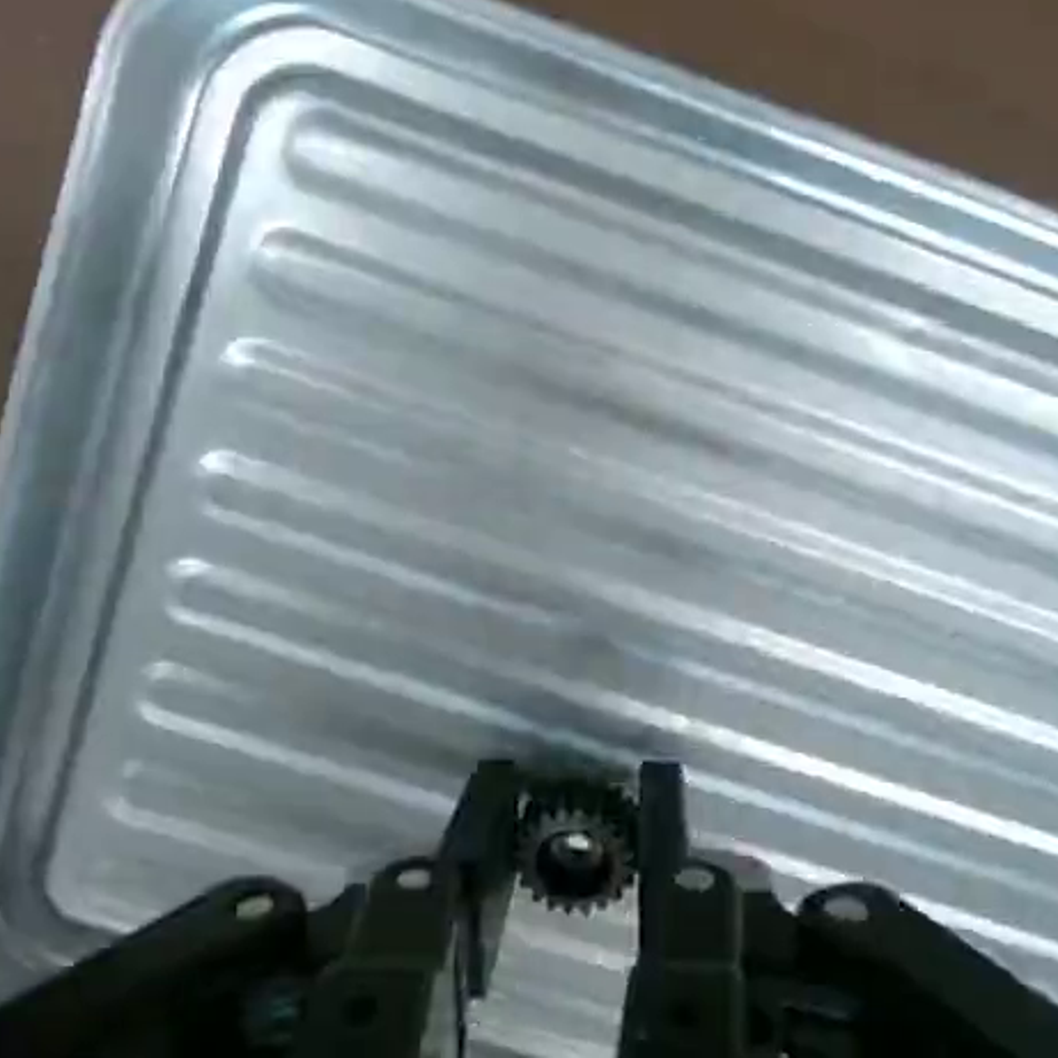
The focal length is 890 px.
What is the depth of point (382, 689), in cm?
16.2
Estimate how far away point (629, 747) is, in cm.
16.5
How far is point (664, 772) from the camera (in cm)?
14.3
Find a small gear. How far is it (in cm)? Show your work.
Location: (574, 829)
Edge pixels: (577, 781), (577, 909)
Apparent span = 909 - 781 = 128 px
Actual span ≈ 2.2 cm
Depth = focal length · actual span / apparent span = 890 · 2.2 / 128 = 15.3 cm
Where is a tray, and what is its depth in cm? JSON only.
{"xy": [499, 386], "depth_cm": 15.5}
